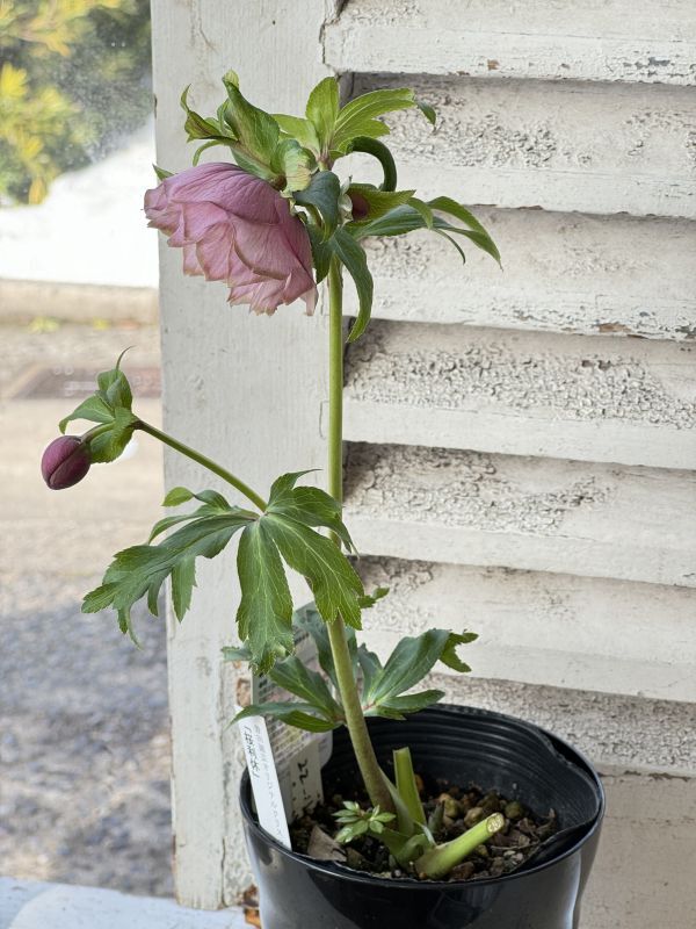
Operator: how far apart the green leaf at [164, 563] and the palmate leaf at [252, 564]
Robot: 3 centimeters.
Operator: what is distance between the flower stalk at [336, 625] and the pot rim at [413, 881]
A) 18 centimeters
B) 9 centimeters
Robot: B
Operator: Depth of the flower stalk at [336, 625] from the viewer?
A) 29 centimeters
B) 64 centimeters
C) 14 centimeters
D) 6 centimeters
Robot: B
